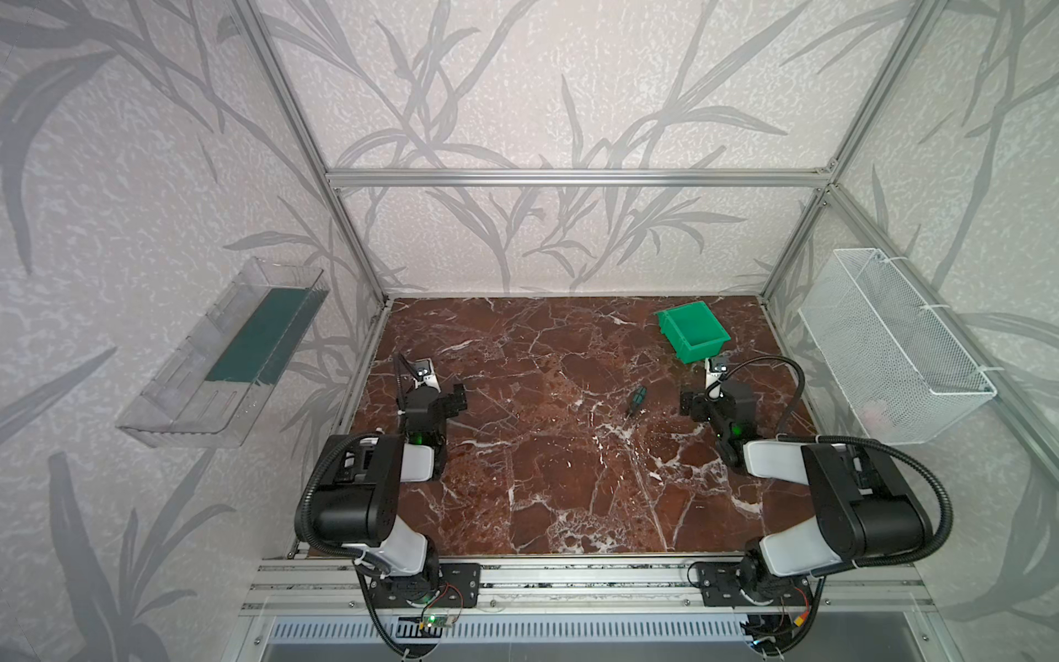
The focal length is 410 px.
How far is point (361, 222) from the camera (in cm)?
107.2
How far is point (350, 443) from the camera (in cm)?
51.2
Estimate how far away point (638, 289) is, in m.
1.276
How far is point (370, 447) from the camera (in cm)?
53.7
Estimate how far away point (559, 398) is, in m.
1.011
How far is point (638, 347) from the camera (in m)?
1.119
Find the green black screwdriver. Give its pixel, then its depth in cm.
(641, 395), 99.7 cm
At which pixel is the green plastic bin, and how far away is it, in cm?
(692, 331), 105.2 cm
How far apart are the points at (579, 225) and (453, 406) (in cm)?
57.5
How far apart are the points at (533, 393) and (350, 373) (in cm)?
51.7
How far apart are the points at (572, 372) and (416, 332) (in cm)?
46.2
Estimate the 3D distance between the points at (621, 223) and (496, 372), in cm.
52.1
